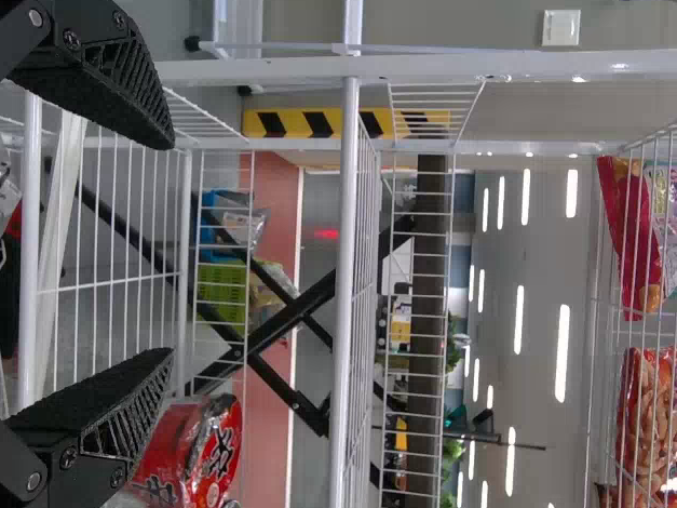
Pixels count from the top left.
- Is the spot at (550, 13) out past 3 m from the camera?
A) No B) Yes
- A
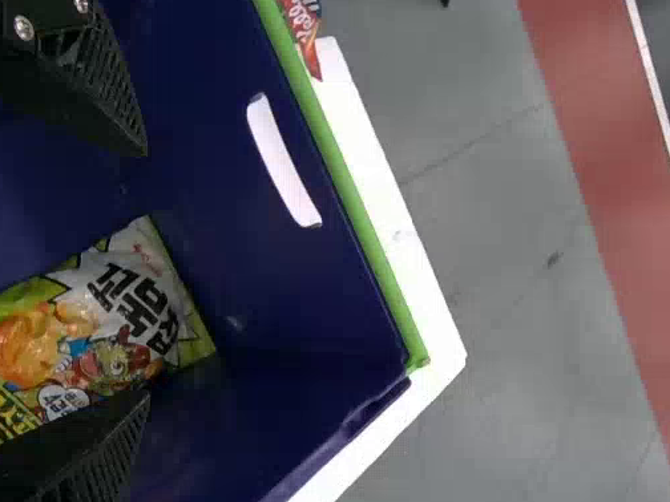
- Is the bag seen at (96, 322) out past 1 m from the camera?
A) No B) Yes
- A
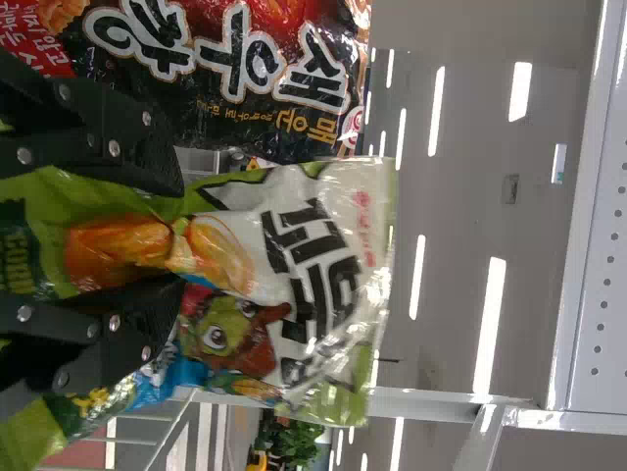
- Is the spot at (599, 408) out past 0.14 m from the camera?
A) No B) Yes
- B
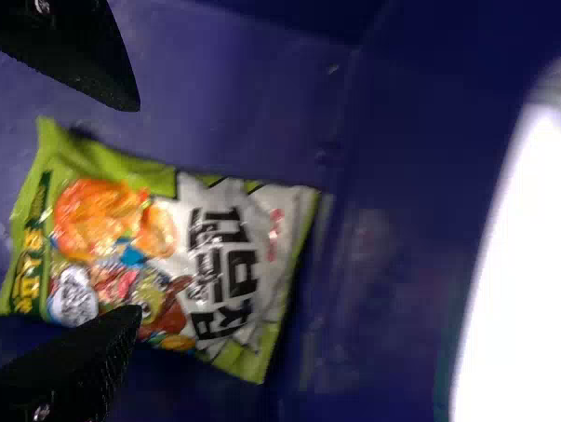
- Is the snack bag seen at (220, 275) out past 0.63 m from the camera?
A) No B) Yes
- A
